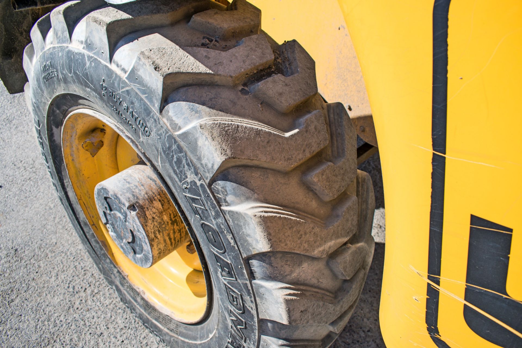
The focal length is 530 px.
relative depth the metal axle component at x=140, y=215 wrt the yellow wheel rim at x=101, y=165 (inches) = -7.6
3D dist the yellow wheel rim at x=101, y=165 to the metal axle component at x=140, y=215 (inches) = 9.9
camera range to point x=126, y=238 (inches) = 39.4
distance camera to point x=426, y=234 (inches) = 26.0
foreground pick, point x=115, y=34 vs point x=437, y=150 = point x=437, y=150
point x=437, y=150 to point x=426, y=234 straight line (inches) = 4.4
